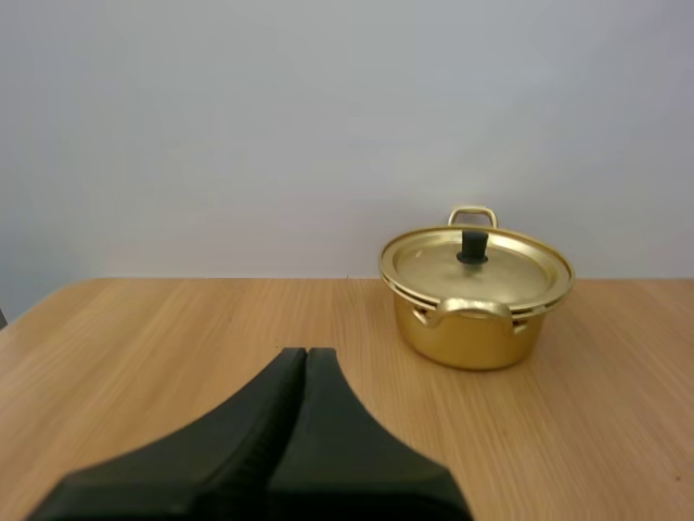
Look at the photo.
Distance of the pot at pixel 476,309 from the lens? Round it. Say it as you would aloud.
thirty centimetres
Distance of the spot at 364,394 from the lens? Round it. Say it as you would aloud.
thirty-four centimetres
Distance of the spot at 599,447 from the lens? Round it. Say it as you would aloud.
twenty-nine centimetres
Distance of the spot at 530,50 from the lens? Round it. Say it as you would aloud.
forty centimetres
